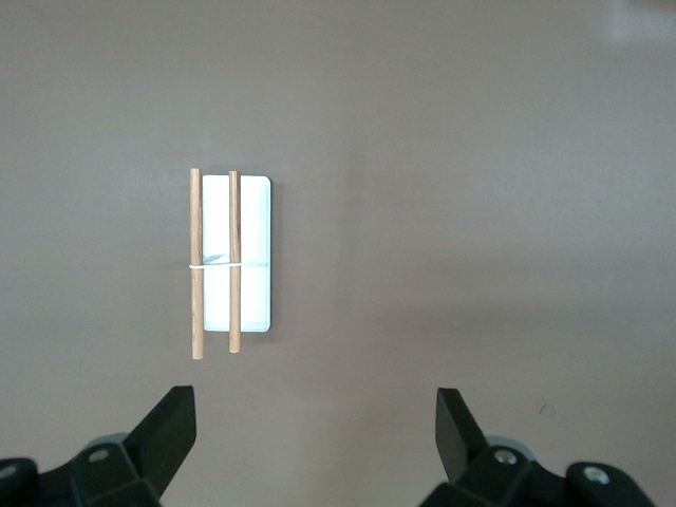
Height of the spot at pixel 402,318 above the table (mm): 0
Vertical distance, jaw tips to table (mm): 477
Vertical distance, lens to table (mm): 634
